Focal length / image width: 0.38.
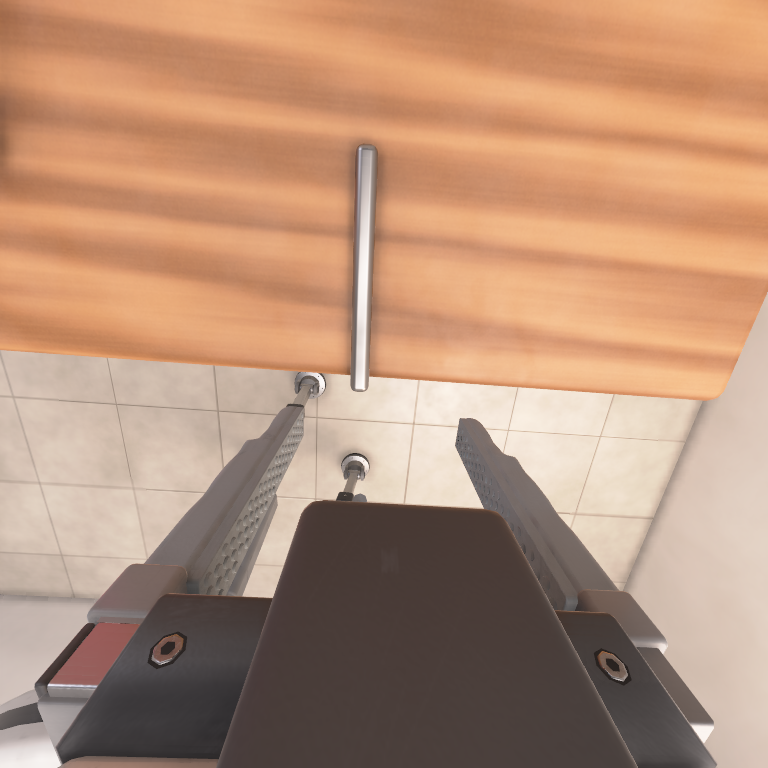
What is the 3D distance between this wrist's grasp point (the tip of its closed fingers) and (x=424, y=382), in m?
0.85

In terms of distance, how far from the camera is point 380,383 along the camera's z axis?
39.47 inches

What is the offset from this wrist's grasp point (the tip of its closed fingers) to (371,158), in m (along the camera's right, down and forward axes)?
(-0.006, -0.159, 0.023)

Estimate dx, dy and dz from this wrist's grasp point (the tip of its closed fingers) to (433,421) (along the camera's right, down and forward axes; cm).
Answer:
(16.6, 10.2, 88.0)

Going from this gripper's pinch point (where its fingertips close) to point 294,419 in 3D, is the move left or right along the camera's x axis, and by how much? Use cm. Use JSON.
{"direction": "left", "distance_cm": 4.0}

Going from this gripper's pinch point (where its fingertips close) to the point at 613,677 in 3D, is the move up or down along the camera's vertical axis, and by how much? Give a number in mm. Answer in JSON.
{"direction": "down", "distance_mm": 21}

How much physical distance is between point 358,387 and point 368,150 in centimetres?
15.0

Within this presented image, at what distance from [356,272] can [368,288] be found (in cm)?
1.3

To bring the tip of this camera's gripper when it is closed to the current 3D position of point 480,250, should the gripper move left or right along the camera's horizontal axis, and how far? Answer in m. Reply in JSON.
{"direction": "right", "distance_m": 0.068}

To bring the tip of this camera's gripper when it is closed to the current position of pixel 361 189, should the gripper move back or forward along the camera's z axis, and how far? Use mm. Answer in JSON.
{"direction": "forward", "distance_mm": 28}

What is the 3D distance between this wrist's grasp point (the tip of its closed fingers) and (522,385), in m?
0.14

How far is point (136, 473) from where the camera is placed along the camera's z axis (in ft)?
3.58

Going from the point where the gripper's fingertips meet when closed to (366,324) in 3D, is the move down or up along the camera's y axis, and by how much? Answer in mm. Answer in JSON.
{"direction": "up", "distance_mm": 64}

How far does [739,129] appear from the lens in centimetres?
19.7

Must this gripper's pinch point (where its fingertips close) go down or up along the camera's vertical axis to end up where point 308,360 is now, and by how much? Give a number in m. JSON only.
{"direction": "up", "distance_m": 0.040}

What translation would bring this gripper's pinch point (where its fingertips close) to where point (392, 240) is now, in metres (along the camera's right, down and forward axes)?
(0.007, -0.120, 0.046)

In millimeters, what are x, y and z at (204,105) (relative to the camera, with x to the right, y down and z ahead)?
(-108, -167, 189)

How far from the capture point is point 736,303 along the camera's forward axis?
230mm

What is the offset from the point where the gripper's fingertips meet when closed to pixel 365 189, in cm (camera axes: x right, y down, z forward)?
(-1.0, -14.3, 2.8)
